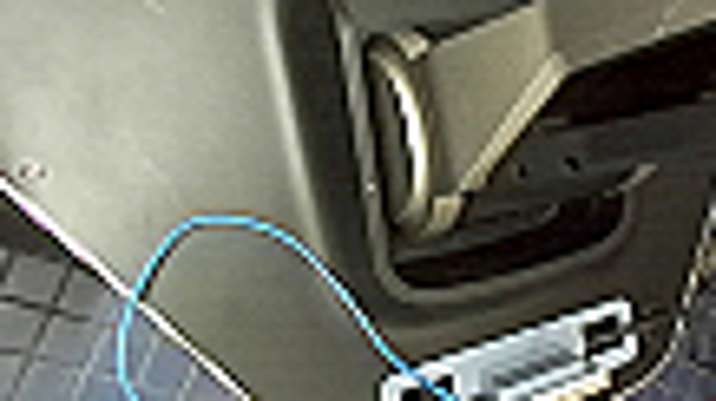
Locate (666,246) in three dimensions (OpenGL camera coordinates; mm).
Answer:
(259, -38, -470)

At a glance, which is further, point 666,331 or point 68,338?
point 68,338

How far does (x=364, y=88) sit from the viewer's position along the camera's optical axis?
355 mm

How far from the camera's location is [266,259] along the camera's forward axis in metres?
0.37

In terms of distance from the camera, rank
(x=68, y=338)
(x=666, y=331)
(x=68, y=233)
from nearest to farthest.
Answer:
(x=68, y=233) → (x=666, y=331) → (x=68, y=338)

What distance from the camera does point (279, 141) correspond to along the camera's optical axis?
37.7cm

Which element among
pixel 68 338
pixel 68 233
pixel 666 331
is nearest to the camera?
pixel 68 233

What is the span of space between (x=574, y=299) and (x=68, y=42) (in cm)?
37.7

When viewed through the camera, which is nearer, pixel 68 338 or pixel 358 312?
pixel 358 312

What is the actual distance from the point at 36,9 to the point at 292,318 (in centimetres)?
22.3

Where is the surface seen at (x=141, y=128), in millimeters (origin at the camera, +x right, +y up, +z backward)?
(-123, 41, -355)

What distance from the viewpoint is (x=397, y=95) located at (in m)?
0.32

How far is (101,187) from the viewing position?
1.138 feet

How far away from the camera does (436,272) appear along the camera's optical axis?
0.41 meters

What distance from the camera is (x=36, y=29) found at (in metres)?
0.34

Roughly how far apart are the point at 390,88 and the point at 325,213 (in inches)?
3.74

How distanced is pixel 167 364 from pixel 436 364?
384mm

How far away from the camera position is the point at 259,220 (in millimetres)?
373

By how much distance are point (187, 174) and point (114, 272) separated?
6.9cm

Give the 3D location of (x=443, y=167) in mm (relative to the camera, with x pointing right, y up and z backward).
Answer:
(45, 17, -311)

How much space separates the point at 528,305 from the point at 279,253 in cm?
19.1

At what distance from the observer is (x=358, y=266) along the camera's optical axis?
38.1 cm
